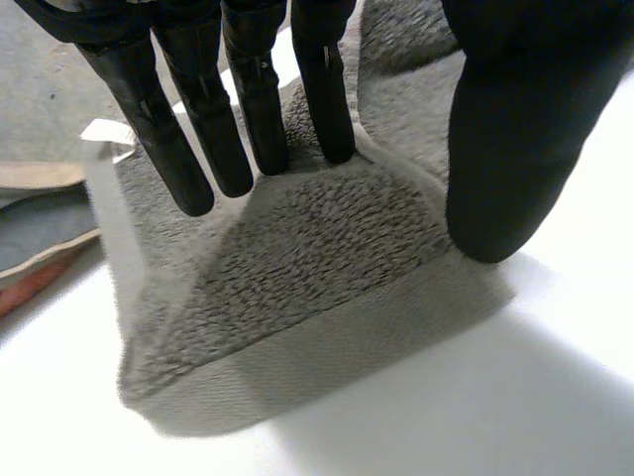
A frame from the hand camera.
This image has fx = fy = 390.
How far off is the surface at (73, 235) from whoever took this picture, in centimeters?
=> Roughly 23.8 centimeters.
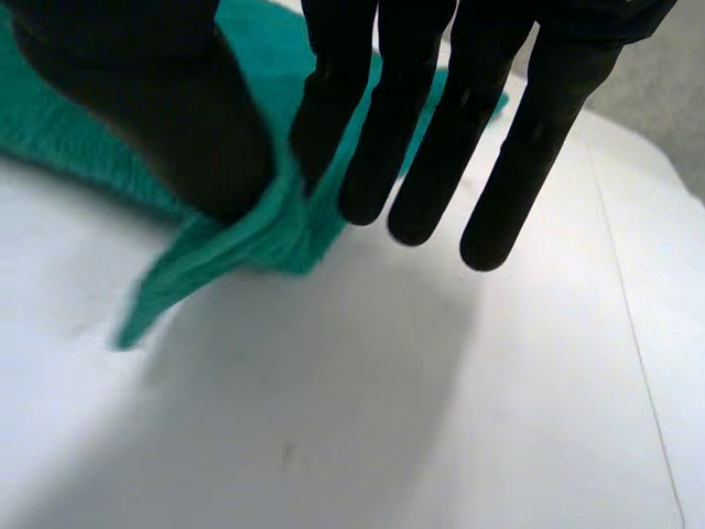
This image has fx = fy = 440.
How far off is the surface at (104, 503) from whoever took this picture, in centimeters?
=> Roughly 10.4 centimeters.
